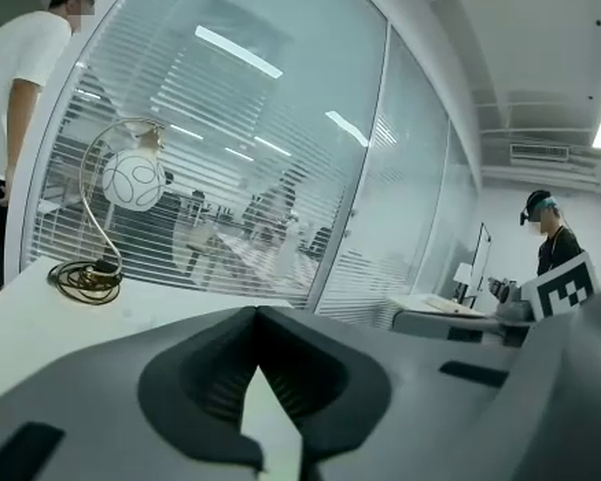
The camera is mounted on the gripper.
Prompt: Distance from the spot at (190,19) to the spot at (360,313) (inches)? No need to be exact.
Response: roughly 58 in

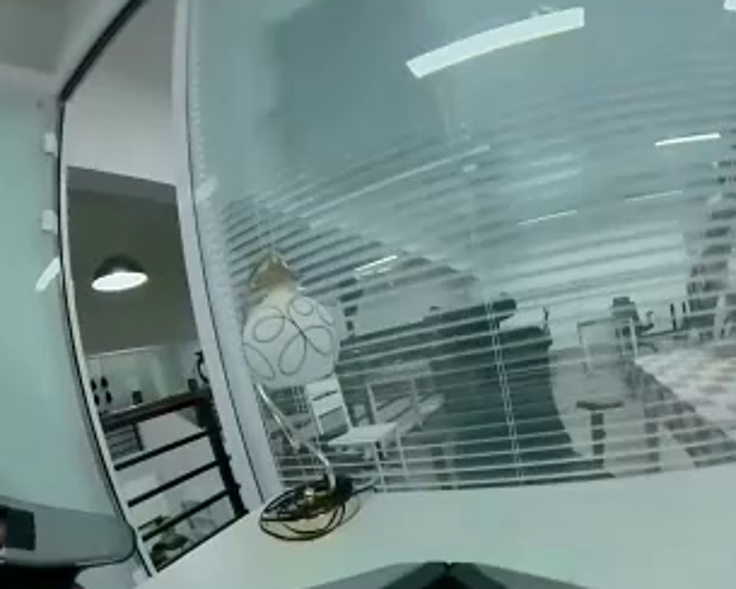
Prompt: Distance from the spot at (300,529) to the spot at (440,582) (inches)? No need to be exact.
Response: roughly 18 in

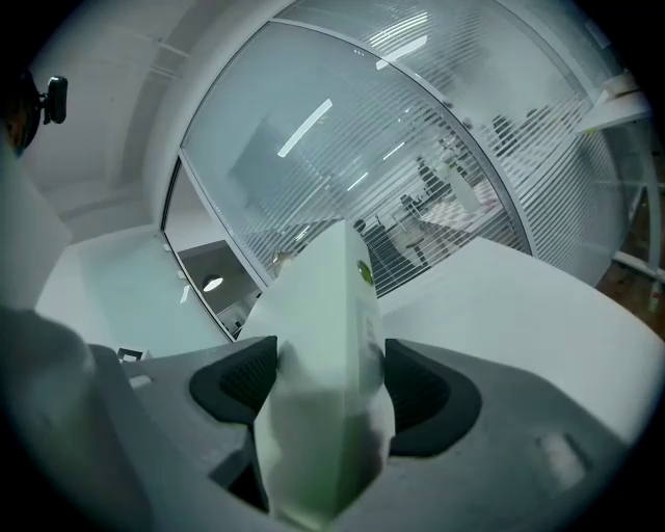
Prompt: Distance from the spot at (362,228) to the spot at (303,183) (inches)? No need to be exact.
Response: roughly 11 in

